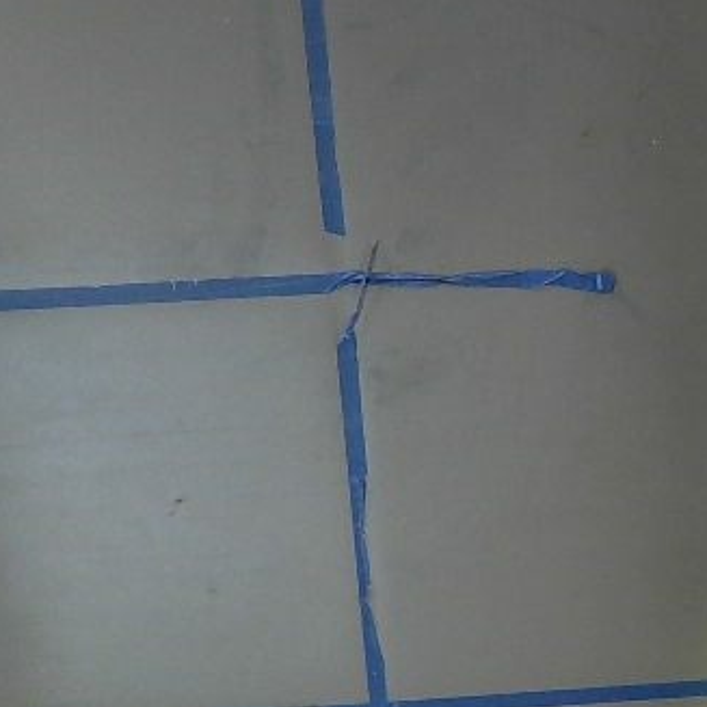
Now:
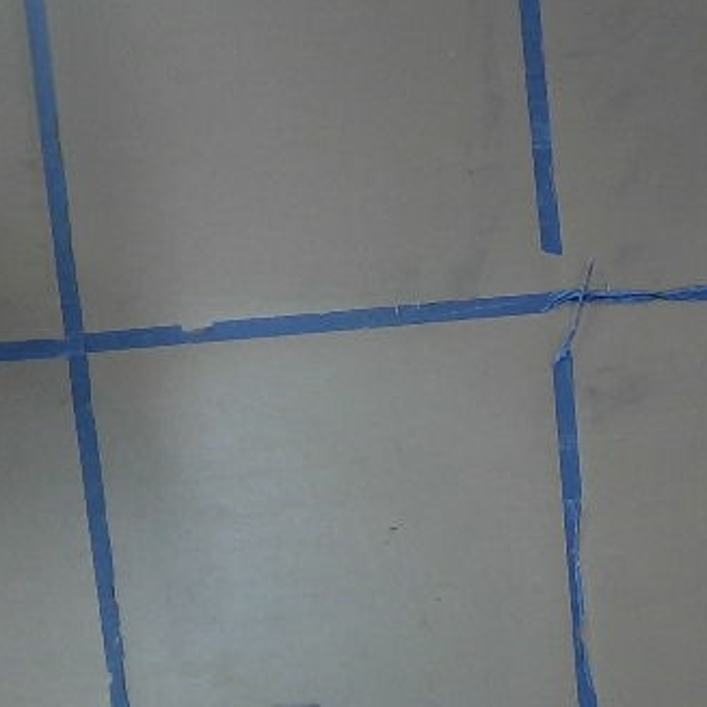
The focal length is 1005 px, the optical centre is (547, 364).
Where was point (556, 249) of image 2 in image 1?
[339, 229]
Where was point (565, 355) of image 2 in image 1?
[349, 337]
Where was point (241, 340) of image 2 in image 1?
[13, 312]
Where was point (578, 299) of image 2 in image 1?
[361, 281]
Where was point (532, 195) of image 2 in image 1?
[314, 173]
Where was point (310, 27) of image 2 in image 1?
out of view
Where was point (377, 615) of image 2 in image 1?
[165, 581]
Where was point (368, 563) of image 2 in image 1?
[155, 532]
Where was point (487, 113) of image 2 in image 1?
[265, 85]
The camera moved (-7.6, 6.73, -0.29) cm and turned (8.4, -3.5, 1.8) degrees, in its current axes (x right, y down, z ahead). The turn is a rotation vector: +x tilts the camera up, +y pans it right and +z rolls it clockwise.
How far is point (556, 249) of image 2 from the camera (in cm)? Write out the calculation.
Same point in image 1: (339, 229)
Lens distortion: small
Without the rotation = (339, 229) rotated by (-8.4, 3.5, -1.8) degrees = (402, 383)
Parallax in x = 402 − 556 = -154 px
Pixels from centre = 402 − 547 = -145 px
Depth = (focal length × move right − pixels from centre × move ahead) ÷ parallax = (1005 × (-7.6) − (-145) × (-0.29)) ÷ (-154) = (-7638 − 42.05) ÷ (-154) = -7680.05 ÷ (-154) = 49.9 cm
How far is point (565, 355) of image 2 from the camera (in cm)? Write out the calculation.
Same point in image 1: (349, 337)
Lens distortion: small
Without the rotation = (349, 337) rotated by (-8.4, 3.5, -1.8) degrees = (413, 490)
Parallax in x = 413 − 565 = -152 px
Pixels from centre = 413 − 547 = -134 px
Depth = (focal length × move right − pixels from centre × move ahead) ÷ parallax = (1005 × (-7.6) − (-134) × (-0.29)) ÷ (-152) = (-7638 − 38.86) ÷ (-152) = -7676.86 ÷ (-152) = 50.5 cm
